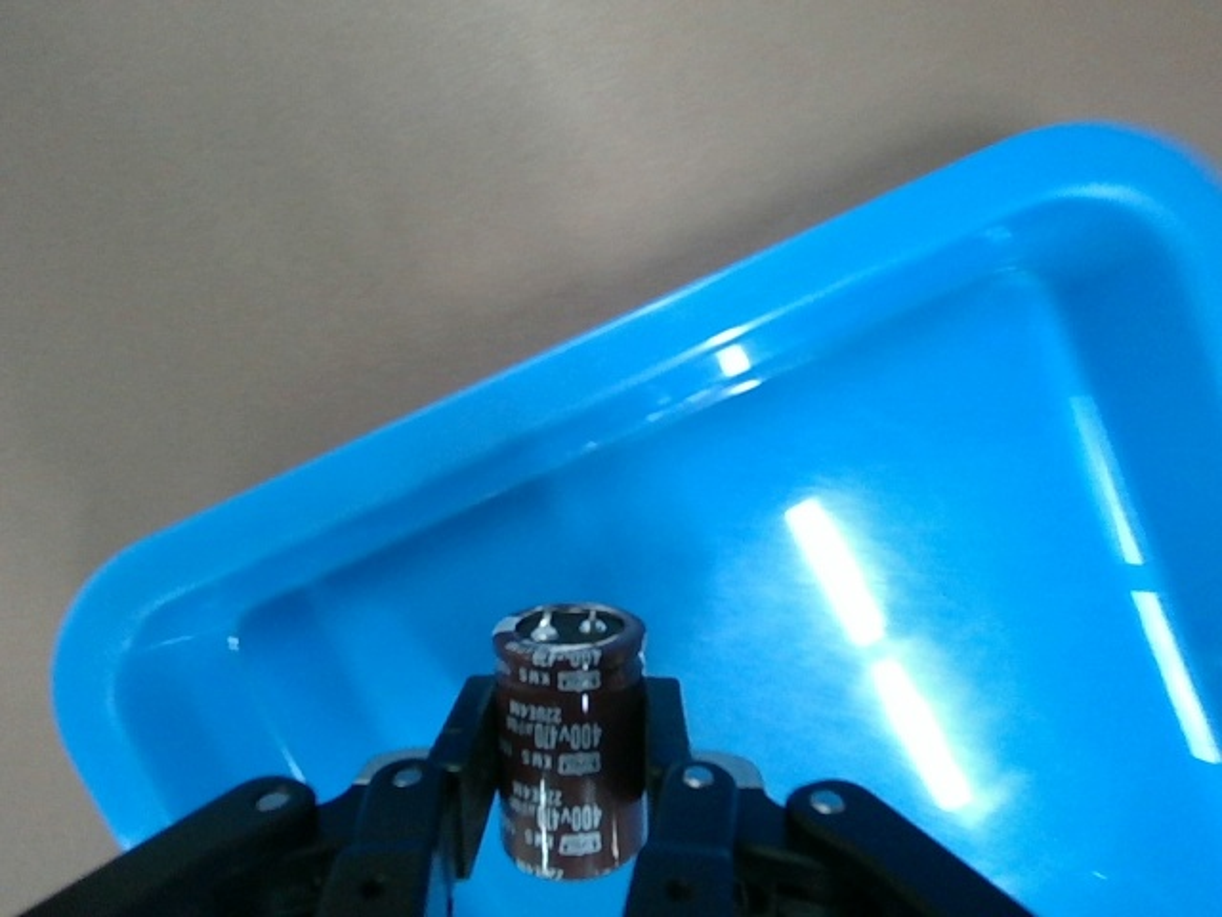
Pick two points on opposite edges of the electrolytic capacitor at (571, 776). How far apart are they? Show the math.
True span ≈ 5.2 cm
Edge pixels: (568, 604), (574, 879)
Apparent span = sqrt((574 - 568)^2 + (879 - 604)^2) = 275 px
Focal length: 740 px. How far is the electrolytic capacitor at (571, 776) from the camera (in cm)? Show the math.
Depth = focal length * true span / apparent span = 740 * 5.2 / 275 = 14.0 cm
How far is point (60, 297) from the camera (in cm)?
17.2
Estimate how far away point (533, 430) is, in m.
0.140
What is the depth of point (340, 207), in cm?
17.0
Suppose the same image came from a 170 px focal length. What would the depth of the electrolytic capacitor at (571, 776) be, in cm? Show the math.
Depth = focal length * true span / apparent span = 170 * 5.2 / 275 = 3.2 cm
